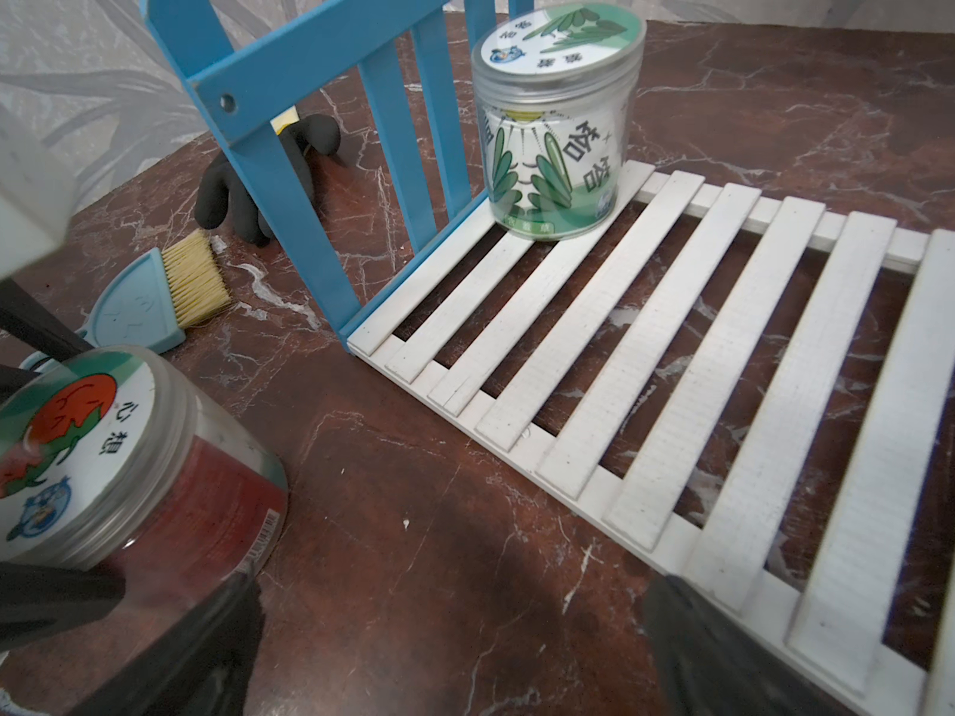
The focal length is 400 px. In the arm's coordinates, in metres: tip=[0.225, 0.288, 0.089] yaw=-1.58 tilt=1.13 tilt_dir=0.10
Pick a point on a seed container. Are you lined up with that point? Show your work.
Seed container: pixel (96, 459)
Going straight down, the gripper lands at: (497, 631)
Error right in the picture: about -0.118 m
Error up in the picture: about 0.037 m
Picture right, in the arm's axes = (cos(yaw), sin(yaw)) = (cos(-1.58), sin(-1.58)) = (-0.009, -1.000)
Picture up, in the arm's axes = (-sin(yaw), cos(yaw)) = (1.000, -0.009)
Move = error right * picture right + error up * picture up = -0.118 * (-0.009, -1.000) + 0.037 * (1.000, -0.009) = (0.038, 0.118) m
Target = tip + move = (0.225, 0.288) + (0.038, 0.118) = (0.263, 0.406) m
Length of the move = sqrt(0.038^2 + 0.118^2) = 0.124 m
Lined up (within 0.02 m)? 0.124 >= 0.02, so no
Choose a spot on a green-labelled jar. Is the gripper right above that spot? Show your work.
Green-labelled jar: pixel (558, 118)
Going straight down, the gripper lands at: (497, 631)
Error right in the picture: about 0.051 m
Error up in the picture: about 0.184 m
Picture right, in the arm's axes = (cos(yaw), sin(yaw)) = (cos(-1.58), sin(-1.58)) = (-0.009, -1.000)
Picture up, in the arm's axes = (-sin(yaw), cos(yaw)) = (1.000, -0.009)
Move = error right * picture right + error up * picture up = 0.051 * (-0.009, -1.000) + 0.184 * (1.000, -0.009) = (0.184, -0.053) m
Target = tip + move = (0.225, 0.288) + (0.184, -0.053) = (0.409, 0.235) m
Length of the move = sqrt(0.184^2 + (-0.053)^2) = 0.191 m
Lined up (within 0.02 m)? 0.191 >= 0.02, so no
